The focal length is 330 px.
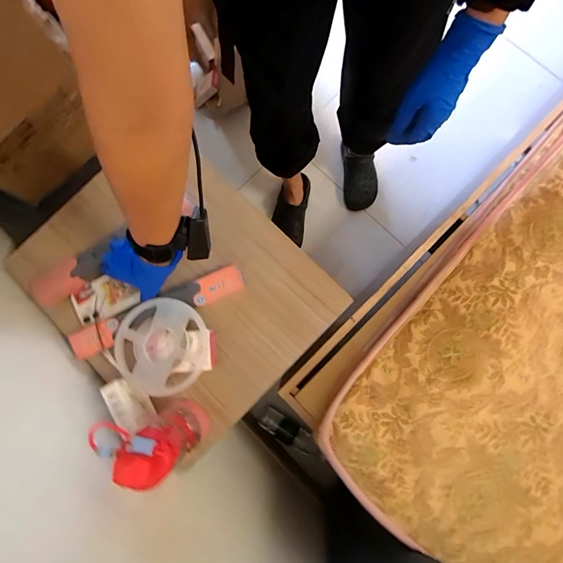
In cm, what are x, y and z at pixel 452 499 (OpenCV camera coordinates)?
(28.8, 36.7, 55.5)

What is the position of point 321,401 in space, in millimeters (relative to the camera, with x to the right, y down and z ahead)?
(83, 251, 690)

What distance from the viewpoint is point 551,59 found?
0.984m

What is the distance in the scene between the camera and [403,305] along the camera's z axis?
2.268 feet

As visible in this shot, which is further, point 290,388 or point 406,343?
point 290,388

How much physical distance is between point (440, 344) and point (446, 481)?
0.749ft

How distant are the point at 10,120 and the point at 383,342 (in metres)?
0.723

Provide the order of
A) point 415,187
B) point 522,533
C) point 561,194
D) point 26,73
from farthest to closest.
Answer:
point 415,187, point 561,194, point 522,533, point 26,73

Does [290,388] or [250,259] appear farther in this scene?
[290,388]

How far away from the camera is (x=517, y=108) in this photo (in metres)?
0.996

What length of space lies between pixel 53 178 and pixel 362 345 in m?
0.718

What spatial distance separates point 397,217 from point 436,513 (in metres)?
0.834

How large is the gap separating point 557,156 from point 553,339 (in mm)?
372

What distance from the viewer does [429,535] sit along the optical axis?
541mm

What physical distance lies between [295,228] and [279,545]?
0.782 meters

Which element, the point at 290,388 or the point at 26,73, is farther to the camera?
the point at 290,388

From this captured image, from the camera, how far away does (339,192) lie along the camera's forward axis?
111.6cm

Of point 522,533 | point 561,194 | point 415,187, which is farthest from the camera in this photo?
point 415,187

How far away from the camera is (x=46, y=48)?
493mm

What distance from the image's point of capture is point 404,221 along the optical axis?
109.7 cm

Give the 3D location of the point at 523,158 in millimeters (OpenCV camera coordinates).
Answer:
(529, -269, 720)

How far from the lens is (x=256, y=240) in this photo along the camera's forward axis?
603mm

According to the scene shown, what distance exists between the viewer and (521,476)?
1.797 ft
